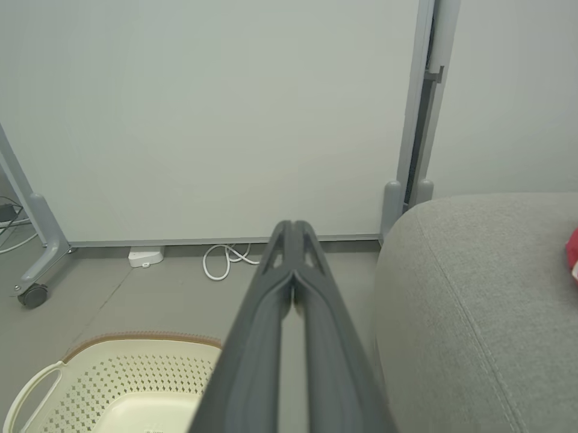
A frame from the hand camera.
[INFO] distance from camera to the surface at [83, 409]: 48.4 centimetres
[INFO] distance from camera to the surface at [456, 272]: 30.9 centimetres
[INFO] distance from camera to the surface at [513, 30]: 54.1 centimetres
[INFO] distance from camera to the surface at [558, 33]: 53.6 centimetres
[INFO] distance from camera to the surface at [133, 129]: 68.7 centimetres
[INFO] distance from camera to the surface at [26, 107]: 67.0 centimetres
